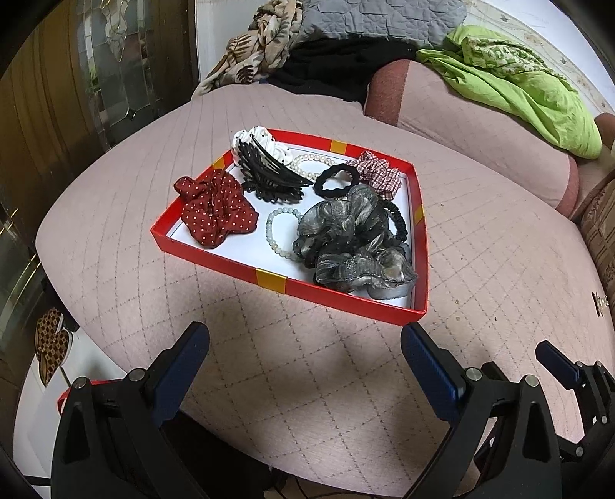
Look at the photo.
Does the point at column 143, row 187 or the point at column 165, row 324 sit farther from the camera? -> the point at column 143, row 187
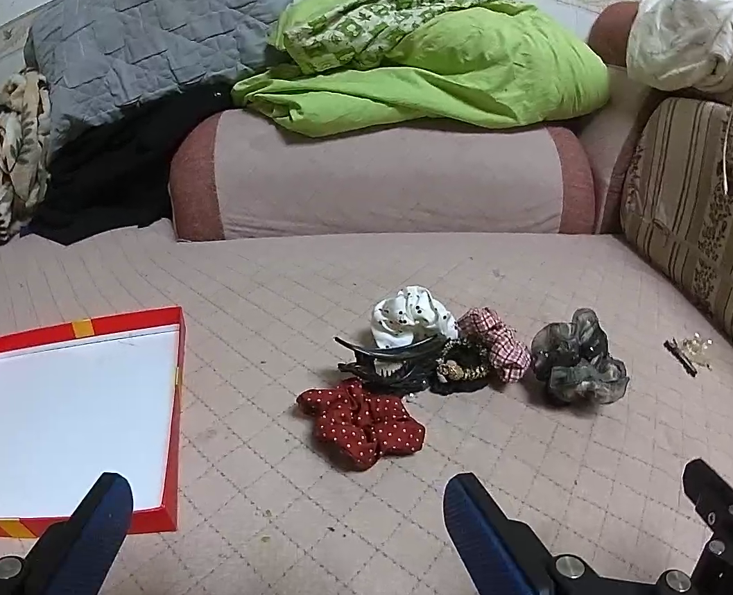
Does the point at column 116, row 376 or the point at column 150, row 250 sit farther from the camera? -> the point at column 150, row 250
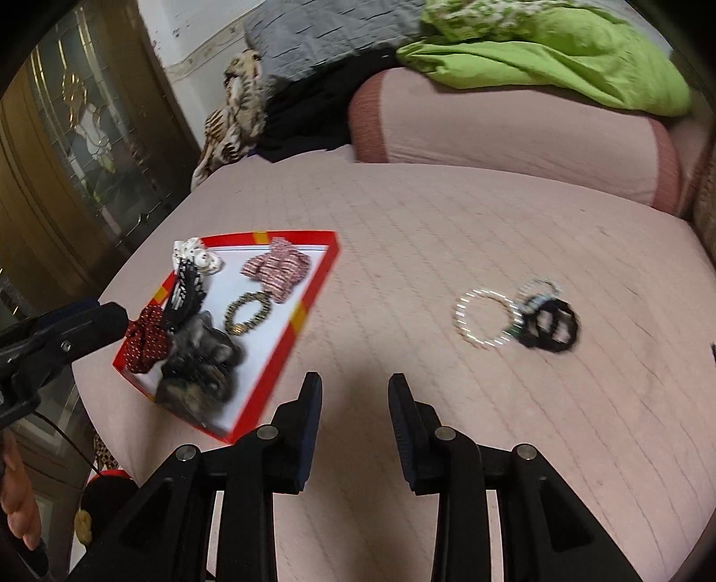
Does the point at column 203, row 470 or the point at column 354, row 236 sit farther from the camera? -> the point at column 354, row 236
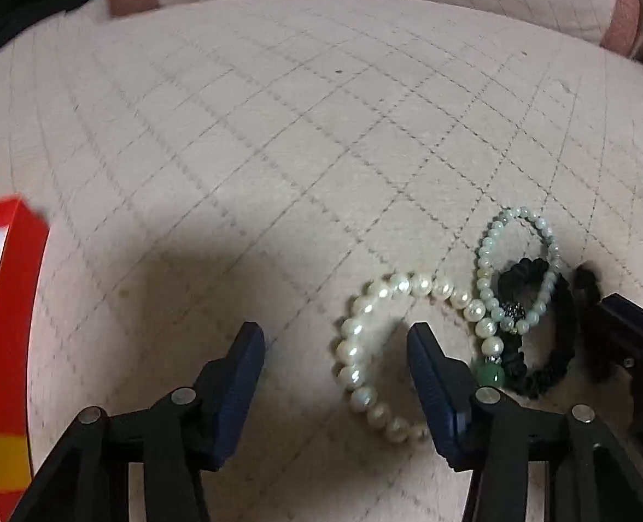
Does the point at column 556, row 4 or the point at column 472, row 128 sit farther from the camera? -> the point at column 556, row 4
